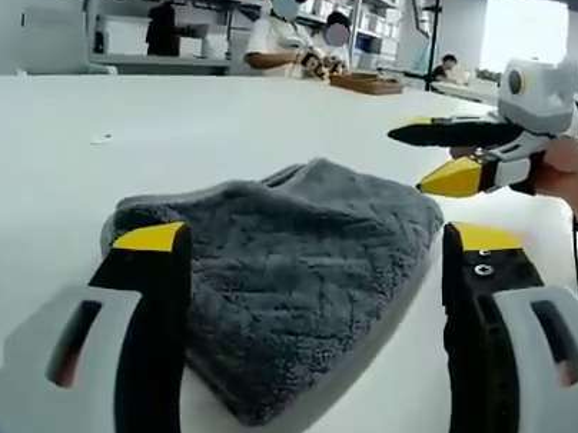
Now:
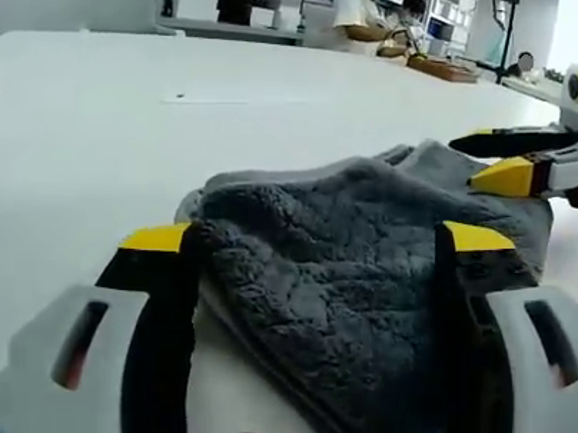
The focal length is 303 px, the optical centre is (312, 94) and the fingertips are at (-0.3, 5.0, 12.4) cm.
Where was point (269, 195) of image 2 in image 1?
[158, 211]
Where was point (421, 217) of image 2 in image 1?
[284, 225]
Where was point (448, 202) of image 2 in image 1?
[308, 211]
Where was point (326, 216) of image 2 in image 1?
[205, 226]
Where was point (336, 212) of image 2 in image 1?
[214, 223]
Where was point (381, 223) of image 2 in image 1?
[250, 230]
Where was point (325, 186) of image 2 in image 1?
[205, 203]
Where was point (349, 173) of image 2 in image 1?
[226, 193]
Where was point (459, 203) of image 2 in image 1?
[319, 211]
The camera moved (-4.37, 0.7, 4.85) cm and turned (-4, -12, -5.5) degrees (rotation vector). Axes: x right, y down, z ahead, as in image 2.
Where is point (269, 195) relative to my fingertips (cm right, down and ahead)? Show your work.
Match in image 1: (158, 211)
Lens distortion: too large to triangulate
Estimated depth ≈ 12.5 cm
Right of the camera ≈ -1.9 cm
Down from the camera ≈ 4.4 cm
From the fingertips = (right, down, depth) - fingertips = (-1.9, 4.4, 12.5) - (-0.3, 5.0, 12.4) = (-1.6, -0.6, 0.1) cm
Between the fingers? yes
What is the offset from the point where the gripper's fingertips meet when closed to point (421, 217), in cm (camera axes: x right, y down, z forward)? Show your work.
Match in image 1: (284, 225)
Lens distortion: too large to triangulate
Estimated depth ≈ 14.7 cm
Right of the camera ≈ 5.9 cm
Down from the camera ≈ 6.7 cm
From the fingertips = (right, down, depth) - fingertips = (5.9, 6.7, 14.7) - (-0.3, 5.0, 12.4) = (6.2, 1.7, 2.3) cm
Between the fingers? no
